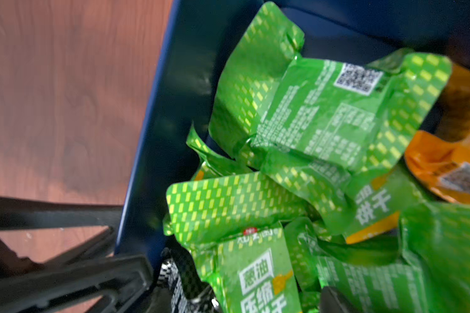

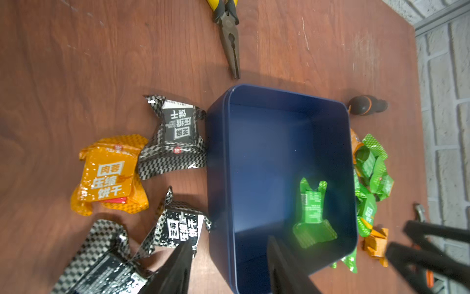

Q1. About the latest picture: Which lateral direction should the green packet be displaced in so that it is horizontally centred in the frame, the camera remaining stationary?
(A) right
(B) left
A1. (B)

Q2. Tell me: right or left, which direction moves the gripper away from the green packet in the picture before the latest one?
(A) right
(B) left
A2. (B)

